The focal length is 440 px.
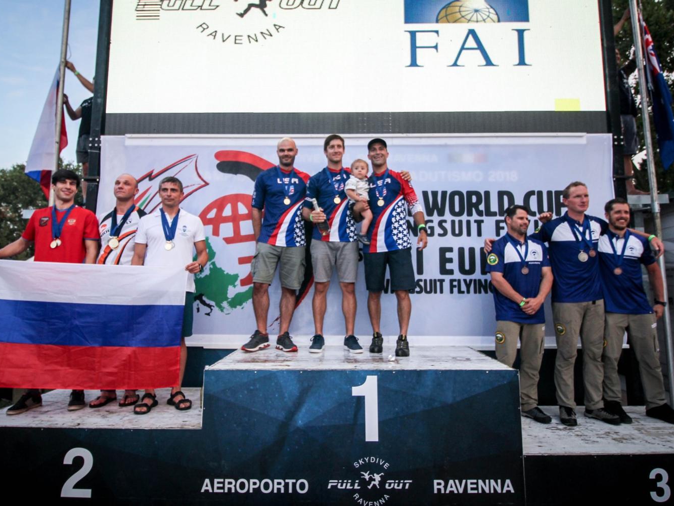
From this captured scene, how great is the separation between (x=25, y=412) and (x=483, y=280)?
12.8 ft

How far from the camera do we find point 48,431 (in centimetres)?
280

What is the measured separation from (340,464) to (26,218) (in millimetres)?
3705

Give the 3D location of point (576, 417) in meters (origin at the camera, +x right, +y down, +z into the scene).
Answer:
(1.91, 1.31, 3.51)

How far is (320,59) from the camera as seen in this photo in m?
4.35

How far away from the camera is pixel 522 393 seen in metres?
3.53

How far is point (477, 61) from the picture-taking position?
14.2 feet

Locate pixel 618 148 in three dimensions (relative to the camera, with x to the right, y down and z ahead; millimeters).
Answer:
(2720, -1008, 4246)

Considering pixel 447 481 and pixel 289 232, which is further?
pixel 289 232

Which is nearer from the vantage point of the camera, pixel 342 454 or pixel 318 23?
pixel 342 454

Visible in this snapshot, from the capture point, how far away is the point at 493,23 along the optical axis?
4372 millimetres

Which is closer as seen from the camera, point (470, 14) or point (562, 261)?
point (562, 261)

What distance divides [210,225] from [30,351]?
1.76 metres

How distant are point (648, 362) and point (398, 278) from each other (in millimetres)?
2145

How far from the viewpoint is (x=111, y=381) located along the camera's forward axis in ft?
10.7

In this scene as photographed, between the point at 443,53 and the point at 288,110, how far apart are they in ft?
5.37

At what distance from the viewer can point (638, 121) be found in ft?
38.2

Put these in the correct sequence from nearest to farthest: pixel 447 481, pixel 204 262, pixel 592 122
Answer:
pixel 447 481 < pixel 204 262 < pixel 592 122

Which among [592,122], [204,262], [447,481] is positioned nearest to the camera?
[447,481]

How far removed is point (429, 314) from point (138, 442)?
8.49 ft

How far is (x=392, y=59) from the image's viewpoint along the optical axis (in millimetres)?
4328

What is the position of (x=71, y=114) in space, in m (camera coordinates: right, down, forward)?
(-2.88, -1.51, 4.75)

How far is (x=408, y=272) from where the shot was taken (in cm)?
362
